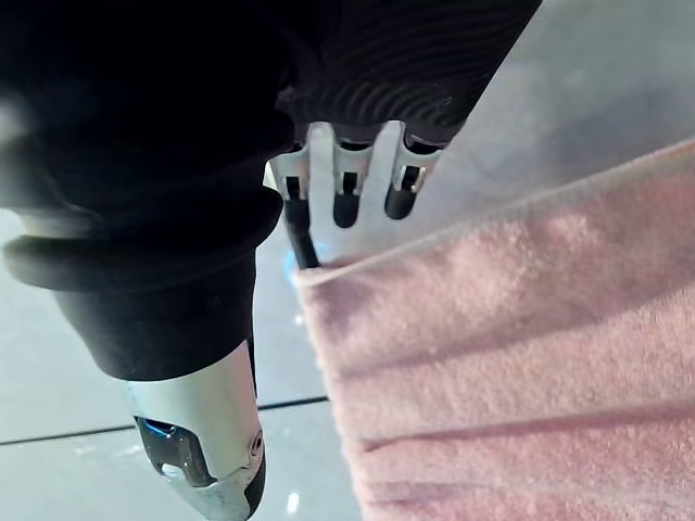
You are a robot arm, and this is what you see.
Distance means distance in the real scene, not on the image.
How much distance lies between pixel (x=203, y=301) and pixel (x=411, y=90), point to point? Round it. 7 centimetres
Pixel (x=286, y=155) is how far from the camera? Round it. 13 centimetres
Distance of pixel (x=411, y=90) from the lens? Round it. 8 centimetres
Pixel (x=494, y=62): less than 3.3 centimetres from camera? no
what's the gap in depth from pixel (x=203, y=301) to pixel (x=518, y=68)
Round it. 16 centimetres
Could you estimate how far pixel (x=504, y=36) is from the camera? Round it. 7 centimetres
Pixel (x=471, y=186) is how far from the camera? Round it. 24 centimetres
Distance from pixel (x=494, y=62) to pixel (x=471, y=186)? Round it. 18 centimetres
